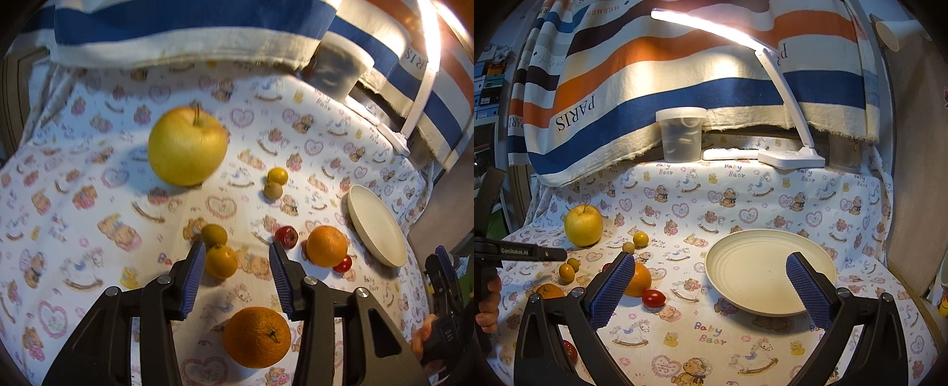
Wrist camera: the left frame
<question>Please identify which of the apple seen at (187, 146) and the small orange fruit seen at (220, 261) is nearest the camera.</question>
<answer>small orange fruit</answer>
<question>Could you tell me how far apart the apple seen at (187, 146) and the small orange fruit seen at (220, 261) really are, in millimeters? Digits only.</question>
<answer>104</answer>
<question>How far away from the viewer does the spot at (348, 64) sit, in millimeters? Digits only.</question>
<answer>180</answer>
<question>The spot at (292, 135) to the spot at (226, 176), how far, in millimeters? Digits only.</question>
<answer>131</answer>
